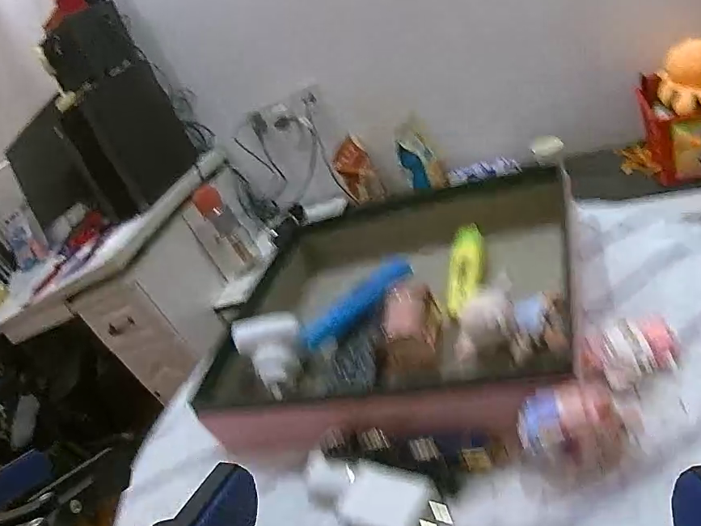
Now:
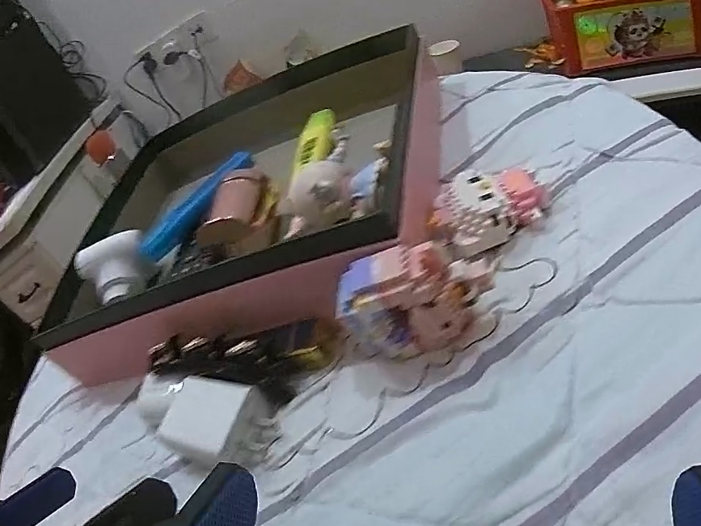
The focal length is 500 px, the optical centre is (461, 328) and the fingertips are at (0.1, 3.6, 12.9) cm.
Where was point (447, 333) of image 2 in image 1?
[601, 454]
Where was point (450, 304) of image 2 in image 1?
[610, 434]
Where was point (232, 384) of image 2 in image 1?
[411, 480]
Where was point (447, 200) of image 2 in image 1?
[602, 342]
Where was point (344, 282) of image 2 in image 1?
[525, 409]
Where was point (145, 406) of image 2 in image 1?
[317, 488]
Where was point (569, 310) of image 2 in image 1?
[691, 442]
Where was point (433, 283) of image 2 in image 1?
[602, 419]
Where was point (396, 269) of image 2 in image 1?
[576, 407]
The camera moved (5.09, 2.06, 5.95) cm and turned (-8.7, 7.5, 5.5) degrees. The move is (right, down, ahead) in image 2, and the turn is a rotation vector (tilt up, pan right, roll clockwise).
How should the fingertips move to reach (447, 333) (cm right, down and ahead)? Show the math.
Match in image 1: (601, 454)
Lens distortion: too large to triangulate
Estimated depth ≈ 20.9 cm
Right of the camera = (x - centre x) · depth / focal length = (447 - 461) · 20.9 / 500 = -0.6 cm
Down from the camera = (y - centre y) · depth / focal length = (333 - 328) · 20.9 / 500 = 0.2 cm
Offset = (right, down, depth) - fingertips = (-0.6, 0.2, 20.9) - (0.1, 3.6, 12.9) = (-0.7, -3.4, 8.0) cm
Between the fingers? no
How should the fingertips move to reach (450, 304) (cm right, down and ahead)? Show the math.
Match in image 1: (610, 434)
Lens distortion: too large to triangulate
Estimated depth ≈ 19.8 cm
Right of the camera = (x - centre x) · depth / focal length = (450 - 461) · 19.8 / 500 = -0.4 cm
Down from the camera = (y - centre y) · depth / focal length = (304 - 328) · 19.8 / 500 = -1.0 cm
Offset = (right, down, depth) - fingertips = (-0.4, -1.0, 19.8) - (0.1, 3.6, 12.9) = (-0.5, -4.6, 6.9) cm
Between the fingers? no
